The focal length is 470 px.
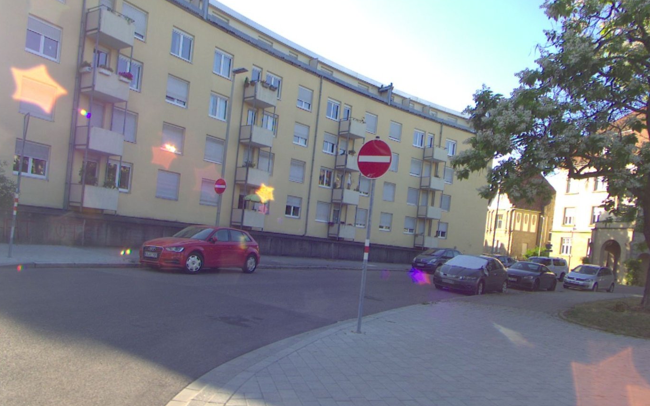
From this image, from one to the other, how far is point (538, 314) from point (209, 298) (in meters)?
8.20

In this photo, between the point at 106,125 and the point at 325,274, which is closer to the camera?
the point at 325,274

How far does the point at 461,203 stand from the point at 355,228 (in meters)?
14.3

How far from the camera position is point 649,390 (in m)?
5.42

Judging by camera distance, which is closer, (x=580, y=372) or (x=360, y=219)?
(x=580, y=372)

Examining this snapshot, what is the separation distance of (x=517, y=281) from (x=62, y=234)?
19.4 metres

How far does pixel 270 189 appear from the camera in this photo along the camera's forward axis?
34933 millimetres

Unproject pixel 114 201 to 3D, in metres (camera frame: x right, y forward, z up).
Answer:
(-10.87, 24.08, 0.06)

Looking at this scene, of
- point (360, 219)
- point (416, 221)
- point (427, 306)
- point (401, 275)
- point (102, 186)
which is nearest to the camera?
point (427, 306)

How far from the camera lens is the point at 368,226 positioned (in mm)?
42400

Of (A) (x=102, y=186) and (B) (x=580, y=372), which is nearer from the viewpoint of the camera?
(B) (x=580, y=372)

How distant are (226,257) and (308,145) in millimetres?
24022

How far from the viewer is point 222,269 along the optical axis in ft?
54.4

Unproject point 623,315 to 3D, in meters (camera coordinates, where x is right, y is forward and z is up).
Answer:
(7.70, 11.90, -2.81)

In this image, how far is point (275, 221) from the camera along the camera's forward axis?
116 feet

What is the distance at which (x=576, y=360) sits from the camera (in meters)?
6.68

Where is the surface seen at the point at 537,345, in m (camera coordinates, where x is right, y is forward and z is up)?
(3.50, 7.53, -2.25)

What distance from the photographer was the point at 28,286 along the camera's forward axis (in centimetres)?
823

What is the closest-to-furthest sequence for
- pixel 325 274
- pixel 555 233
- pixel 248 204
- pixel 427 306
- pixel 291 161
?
pixel 427 306 → pixel 325 274 → pixel 248 204 → pixel 291 161 → pixel 555 233

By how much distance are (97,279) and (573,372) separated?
9.42 metres

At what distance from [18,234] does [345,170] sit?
93.6 feet

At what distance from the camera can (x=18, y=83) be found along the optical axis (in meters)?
21.4

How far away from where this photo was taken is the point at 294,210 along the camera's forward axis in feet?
125
